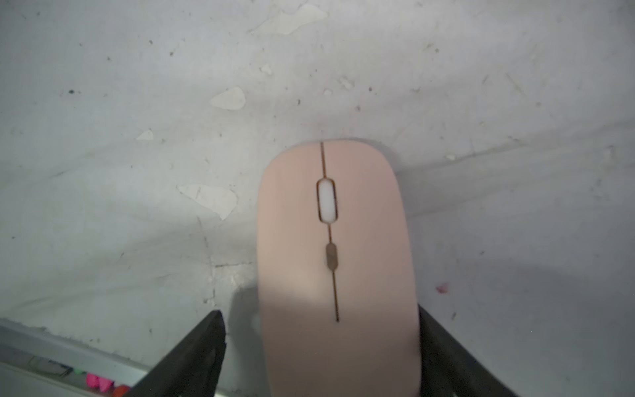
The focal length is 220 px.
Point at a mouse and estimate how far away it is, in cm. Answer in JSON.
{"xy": [338, 309], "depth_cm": 8.0}
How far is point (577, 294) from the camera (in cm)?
9.4
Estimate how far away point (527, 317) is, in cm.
9.4
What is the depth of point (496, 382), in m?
0.06
